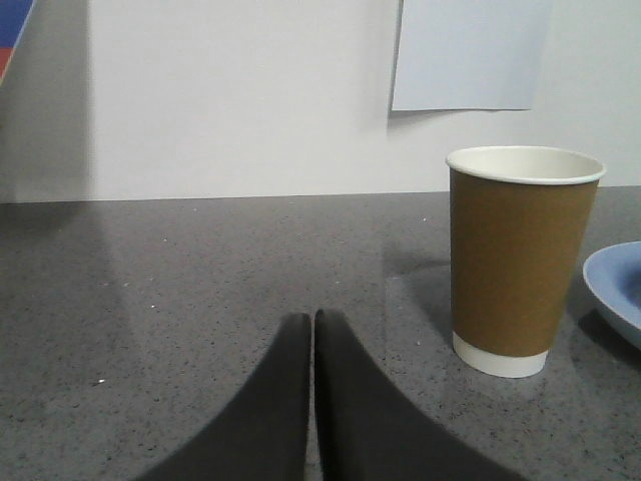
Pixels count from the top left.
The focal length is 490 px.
**Question:** the depth at the surface at 430,74?
A. 0.64 meters
B. 1.27 meters
**Answer:** A.

**Question:** From this vantage point, how far off is the surface at 259,441?
A. 0.10 meters
B. 0.05 meters
C. 0.07 meters
**Answer:** C.

**Question:** Out of the surface at 63,453 and the surface at 231,388, which is closer in?
A. the surface at 63,453
B. the surface at 231,388
**Answer:** A.

**Question:** Quick check: how far is the surface at 259,441 from the surface at 231,388?
A. 0.24 meters
B. 0.52 meters
**Answer:** A.

**Question:** Report the depth value at the surface at 485,80.
A. 1.54 meters
B. 1.00 meters
C. 0.65 meters
**Answer:** C.

